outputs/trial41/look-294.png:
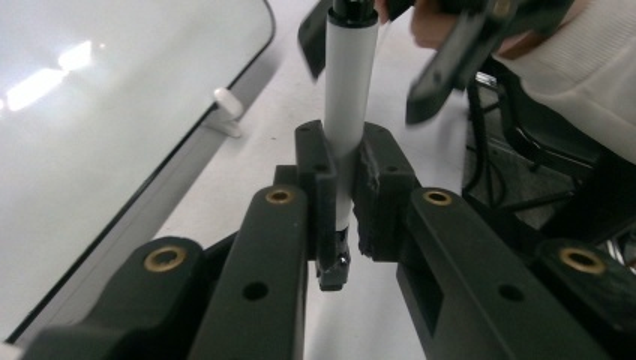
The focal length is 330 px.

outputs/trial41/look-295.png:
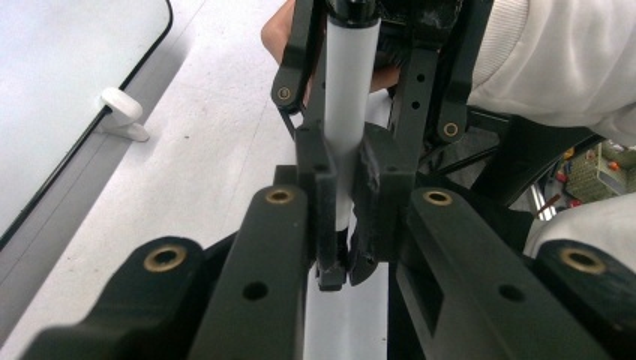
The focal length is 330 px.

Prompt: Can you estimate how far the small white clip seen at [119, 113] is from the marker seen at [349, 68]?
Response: about 17.2 cm

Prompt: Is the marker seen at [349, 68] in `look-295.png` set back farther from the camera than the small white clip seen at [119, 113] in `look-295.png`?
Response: no

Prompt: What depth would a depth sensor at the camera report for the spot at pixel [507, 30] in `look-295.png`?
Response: about 20.5 cm

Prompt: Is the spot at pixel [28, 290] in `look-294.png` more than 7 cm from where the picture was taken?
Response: yes

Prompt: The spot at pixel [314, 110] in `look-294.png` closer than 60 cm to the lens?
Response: yes

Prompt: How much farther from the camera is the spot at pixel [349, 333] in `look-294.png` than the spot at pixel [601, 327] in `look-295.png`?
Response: 13.5 cm

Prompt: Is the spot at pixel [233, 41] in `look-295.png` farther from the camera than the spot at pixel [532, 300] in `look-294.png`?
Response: yes

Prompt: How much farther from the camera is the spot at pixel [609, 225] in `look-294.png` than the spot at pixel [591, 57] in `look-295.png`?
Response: 15.1 cm

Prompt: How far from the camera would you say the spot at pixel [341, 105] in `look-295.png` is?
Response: about 8.8 cm

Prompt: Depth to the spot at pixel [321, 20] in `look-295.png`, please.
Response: about 14.1 cm

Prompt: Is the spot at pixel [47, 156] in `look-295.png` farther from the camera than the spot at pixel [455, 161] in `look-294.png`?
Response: no

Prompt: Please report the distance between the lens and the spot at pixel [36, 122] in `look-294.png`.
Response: about 14.8 cm

